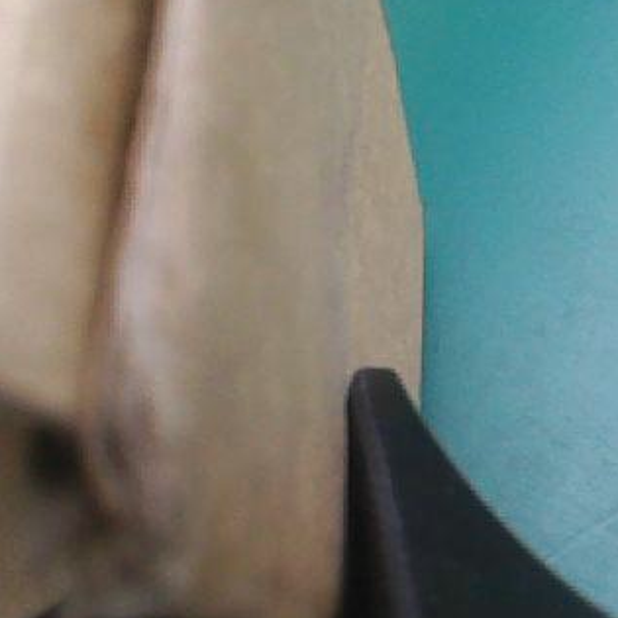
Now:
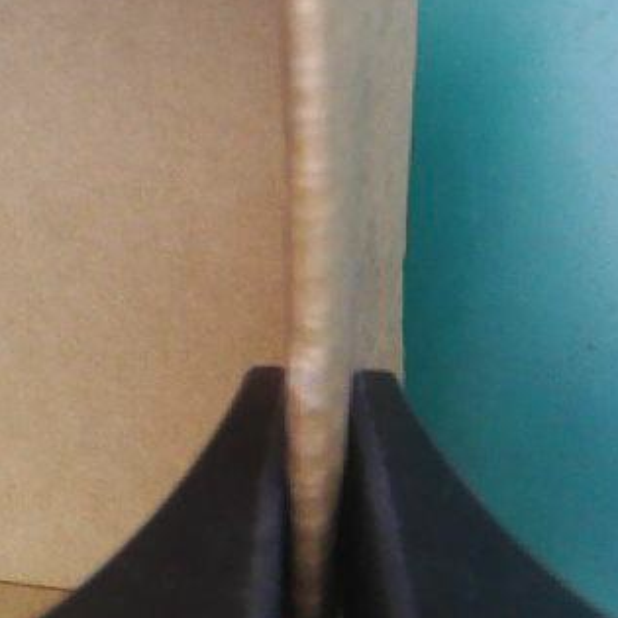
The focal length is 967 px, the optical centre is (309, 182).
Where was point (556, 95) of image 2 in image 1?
out of view
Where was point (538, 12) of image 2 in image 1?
out of view
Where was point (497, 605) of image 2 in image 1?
on the gripper
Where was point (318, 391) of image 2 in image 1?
moved
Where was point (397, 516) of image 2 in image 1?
on the gripper
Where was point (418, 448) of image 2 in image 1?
on the gripper
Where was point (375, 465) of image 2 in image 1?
on the gripper
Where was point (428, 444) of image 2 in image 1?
on the gripper
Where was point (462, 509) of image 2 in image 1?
on the gripper
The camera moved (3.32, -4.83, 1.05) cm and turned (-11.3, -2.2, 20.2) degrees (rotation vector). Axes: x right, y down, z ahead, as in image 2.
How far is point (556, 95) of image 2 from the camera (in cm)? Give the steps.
Match in image 1: out of view, so can't triangulate
Depth by eye ~ 22.3 cm
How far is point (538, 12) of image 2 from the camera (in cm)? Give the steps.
Match in image 1: out of view, so can't triangulate
Depth by eye ~ 22.8 cm
